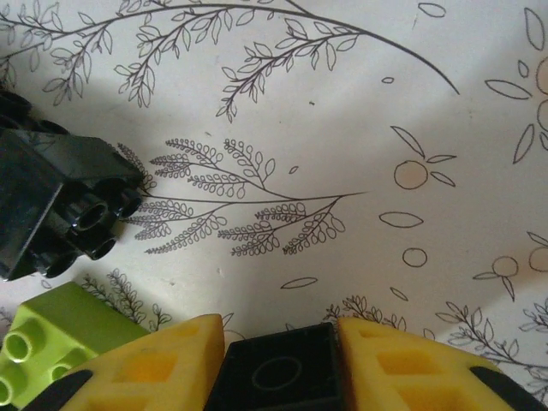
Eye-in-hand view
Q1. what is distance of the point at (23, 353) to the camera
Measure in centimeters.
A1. 9.3 cm

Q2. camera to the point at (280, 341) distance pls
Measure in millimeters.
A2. 93 mm

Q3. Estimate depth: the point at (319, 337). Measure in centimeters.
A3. 9.0 cm

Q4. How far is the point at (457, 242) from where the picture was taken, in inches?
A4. 3.5 in

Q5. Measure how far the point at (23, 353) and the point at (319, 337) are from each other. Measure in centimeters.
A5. 8.3 cm

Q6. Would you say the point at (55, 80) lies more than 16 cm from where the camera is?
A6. no

